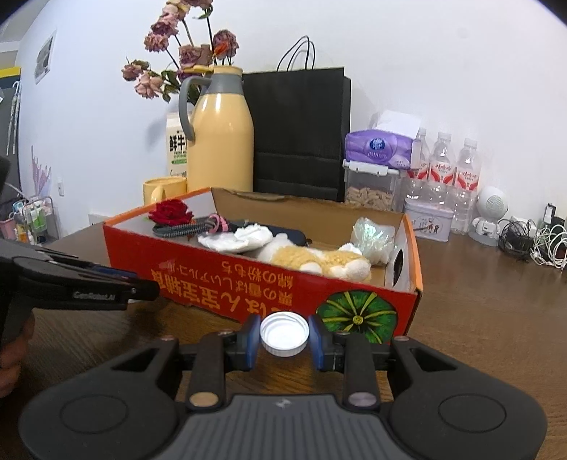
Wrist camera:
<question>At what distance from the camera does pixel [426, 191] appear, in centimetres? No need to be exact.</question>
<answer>54 centimeters</answer>
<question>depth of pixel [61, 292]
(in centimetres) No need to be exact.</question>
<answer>10 centimeters</answer>
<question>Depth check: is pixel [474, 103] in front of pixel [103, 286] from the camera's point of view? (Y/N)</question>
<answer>N</answer>
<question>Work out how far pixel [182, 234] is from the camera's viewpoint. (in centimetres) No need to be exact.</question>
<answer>28 centimeters</answer>
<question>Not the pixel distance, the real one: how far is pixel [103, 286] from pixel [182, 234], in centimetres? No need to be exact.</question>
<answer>15 centimeters</answer>
